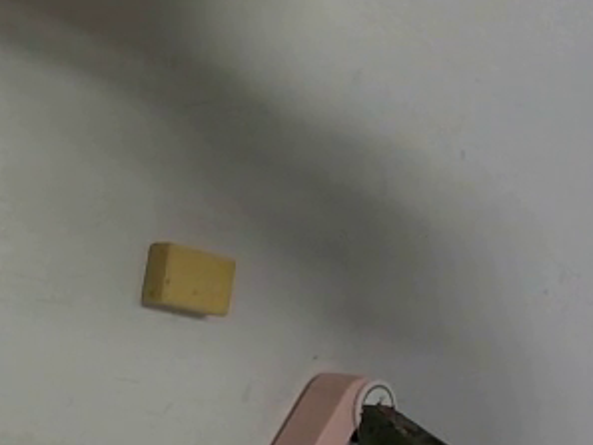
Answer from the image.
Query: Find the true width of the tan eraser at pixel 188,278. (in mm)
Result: about 25 millimetres
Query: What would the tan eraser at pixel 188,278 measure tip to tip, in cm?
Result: about 3.5 centimetres
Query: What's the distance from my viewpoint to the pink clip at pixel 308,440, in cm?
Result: about 32.3 centimetres
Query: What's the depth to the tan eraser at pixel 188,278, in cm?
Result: about 28.8 centimetres
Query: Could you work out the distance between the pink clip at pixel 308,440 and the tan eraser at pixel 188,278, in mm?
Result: about 88 millimetres
